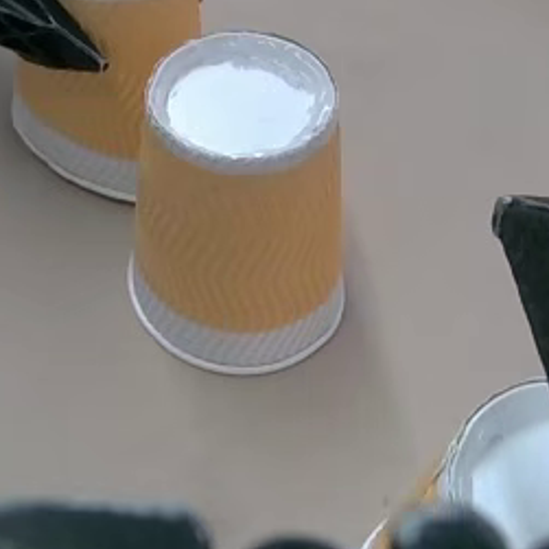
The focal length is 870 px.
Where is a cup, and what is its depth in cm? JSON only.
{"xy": [239, 215], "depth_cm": 22.9}
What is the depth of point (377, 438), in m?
0.248
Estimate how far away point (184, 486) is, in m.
0.239
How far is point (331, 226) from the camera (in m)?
0.249
